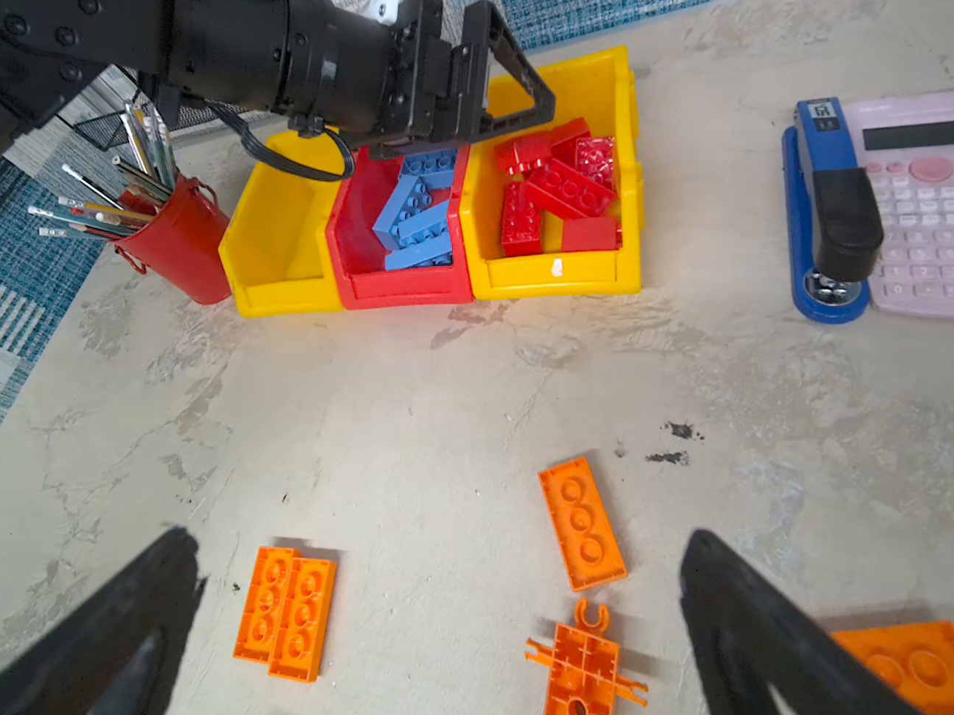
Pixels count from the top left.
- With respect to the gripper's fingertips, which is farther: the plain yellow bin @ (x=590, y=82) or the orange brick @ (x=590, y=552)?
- the plain yellow bin
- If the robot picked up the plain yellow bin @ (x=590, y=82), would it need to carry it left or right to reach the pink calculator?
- right
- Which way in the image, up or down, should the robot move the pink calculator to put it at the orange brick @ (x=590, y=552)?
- down
